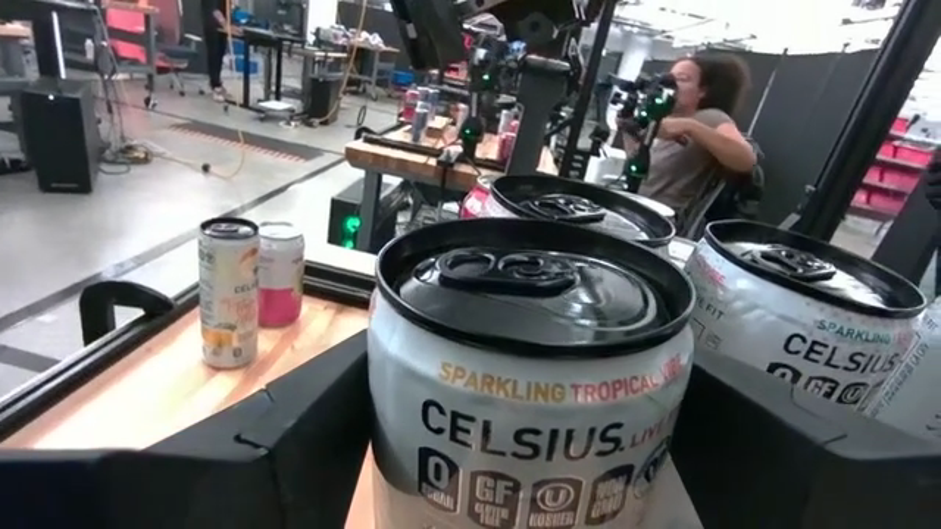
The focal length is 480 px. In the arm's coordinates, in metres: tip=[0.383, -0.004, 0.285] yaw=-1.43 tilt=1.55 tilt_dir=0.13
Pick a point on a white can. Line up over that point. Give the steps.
White can: pixel (804, 310)
Where the gripper would land: (517, 351)
Offset right in the image ~ 0.065 m
Offset up in the image ~ 0.005 m
Image right, in the arm's axes = (cos(yaw), sin(yaw)) = (cos(-1.43), sin(-1.43)) = (0.140, -0.990)
Image up, in the arm's axes = (-sin(yaw), cos(yaw)) = (0.990, 0.140)
Move = offset right * image right + offset up * image up = 0.065 * (0.140, -0.990) + 0.005 * (0.990, 0.140) = (0.014, -0.064) m
Goal = tip + move = (0.383, -0.004) + (0.014, -0.064) = (0.397, -0.068) m
Length of the move = sqrt(0.014**2 + (-0.064)**2) = 0.066 m
Lined up already (within 0.02 m)? 0.066 >= 0.02, so no
